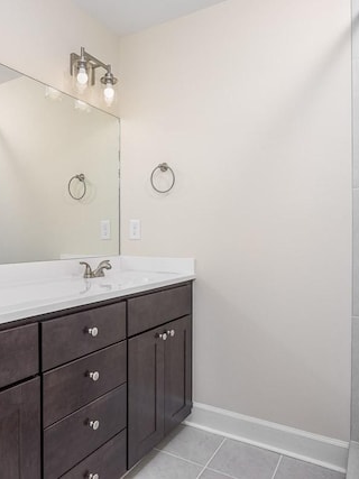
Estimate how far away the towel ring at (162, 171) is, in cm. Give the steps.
Endpoints: (163, 162), (163, 194)
Physical size: about 19.0 cm
Size in pixels = 194 - 162 = 32 px
Focal length: about 340 px
Depth = focal length * physical size / size in pixels = 340 * 19.0 / 32 = 201.9 cm
